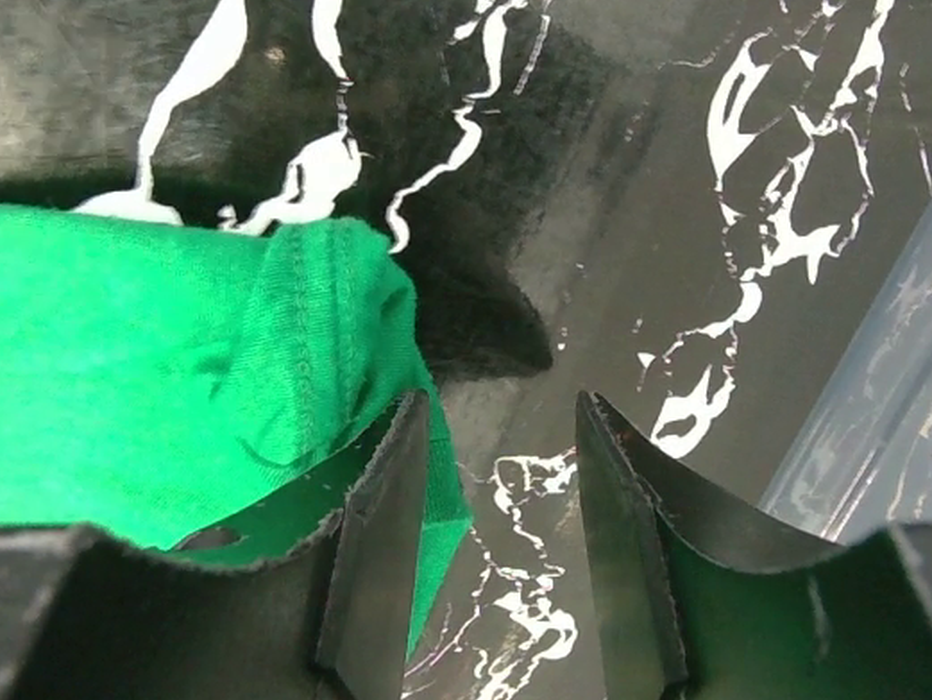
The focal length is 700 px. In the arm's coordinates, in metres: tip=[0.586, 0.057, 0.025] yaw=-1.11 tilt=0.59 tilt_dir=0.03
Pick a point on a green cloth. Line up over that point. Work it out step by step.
Green cloth: pixel (140, 376)
Spot straight below the gripper: (487, 383)
Gap right in the picture ≈ -0.067 m
Gap up in the picture ≈ 0.015 m
Picture right, in the arm's axes = (cos(yaw), sin(yaw)) = (cos(-1.11), sin(-1.11)) = (0.445, -0.896)
Picture up, in the arm's axes = (-sin(yaw), cos(yaw)) = (0.896, 0.445)
Move = gap right · picture right + gap up · picture up = -0.067 · (0.445, -0.896) + 0.015 · (0.896, 0.445) = (-0.016, 0.067) m
New position = tip + move = (0.586, 0.057) + (-0.016, 0.067) = (0.570, 0.124) m
Length of the move = √((-0.016)² + 0.067²) = 0.069 m
Lined up to begin with (within 0.02 m)? 0.069 ≥ 0.02, so no
